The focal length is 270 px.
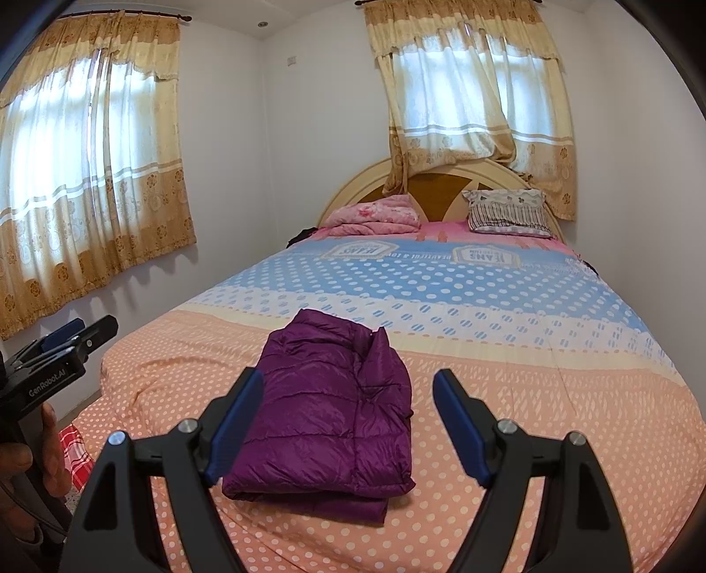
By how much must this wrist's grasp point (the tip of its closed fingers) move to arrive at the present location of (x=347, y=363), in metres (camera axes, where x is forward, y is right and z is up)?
(0.255, 0.002, -0.055)

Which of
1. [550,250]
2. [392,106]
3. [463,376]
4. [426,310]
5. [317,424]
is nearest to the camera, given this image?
[317,424]

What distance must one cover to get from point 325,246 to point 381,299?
2.477 feet

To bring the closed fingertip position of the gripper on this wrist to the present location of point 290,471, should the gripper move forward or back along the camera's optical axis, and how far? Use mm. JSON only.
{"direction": "forward", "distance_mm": 106}

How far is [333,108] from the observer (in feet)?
5.96

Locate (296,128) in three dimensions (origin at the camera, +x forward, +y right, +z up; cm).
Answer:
(201.9, -42.9, 152.9)

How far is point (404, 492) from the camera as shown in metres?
0.23

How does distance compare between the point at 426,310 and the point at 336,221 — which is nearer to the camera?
the point at 426,310

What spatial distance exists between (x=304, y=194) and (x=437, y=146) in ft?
4.00

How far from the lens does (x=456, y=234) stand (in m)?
1.44

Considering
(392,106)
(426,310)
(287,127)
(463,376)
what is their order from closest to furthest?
1. (463,376)
2. (426,310)
3. (392,106)
4. (287,127)

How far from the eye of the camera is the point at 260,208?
90.16 inches

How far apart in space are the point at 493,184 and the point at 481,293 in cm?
129.9

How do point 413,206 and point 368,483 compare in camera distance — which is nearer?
point 368,483

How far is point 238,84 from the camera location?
5.467ft

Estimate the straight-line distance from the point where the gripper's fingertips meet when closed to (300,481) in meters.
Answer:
0.19

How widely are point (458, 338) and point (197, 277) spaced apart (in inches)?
72.39

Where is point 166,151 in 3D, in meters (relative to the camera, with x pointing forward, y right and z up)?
(1.287, -1.176, 0.985)

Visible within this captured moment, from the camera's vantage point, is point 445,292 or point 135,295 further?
point 135,295

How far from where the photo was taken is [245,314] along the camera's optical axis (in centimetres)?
76.0

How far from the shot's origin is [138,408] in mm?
412

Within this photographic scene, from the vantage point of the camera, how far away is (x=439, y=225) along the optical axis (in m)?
1.66

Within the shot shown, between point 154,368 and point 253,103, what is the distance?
8.020 ft

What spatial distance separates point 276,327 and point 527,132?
202.1 centimetres

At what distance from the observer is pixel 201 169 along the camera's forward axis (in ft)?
5.35

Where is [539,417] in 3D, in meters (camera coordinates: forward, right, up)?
(0.308, 0.301, -0.181)

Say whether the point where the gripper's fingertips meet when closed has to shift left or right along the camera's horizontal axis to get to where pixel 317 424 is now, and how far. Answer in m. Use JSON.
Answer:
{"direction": "left", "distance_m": 0.033}
